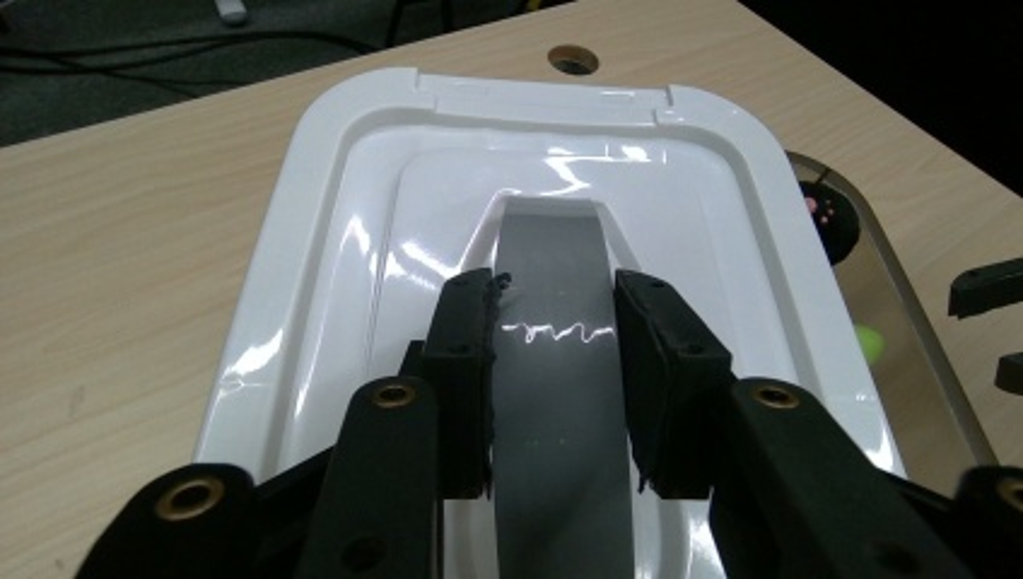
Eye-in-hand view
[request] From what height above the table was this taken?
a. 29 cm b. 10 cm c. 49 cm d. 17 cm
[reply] a. 29 cm
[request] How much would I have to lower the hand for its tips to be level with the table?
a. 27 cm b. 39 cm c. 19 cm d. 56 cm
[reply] c. 19 cm
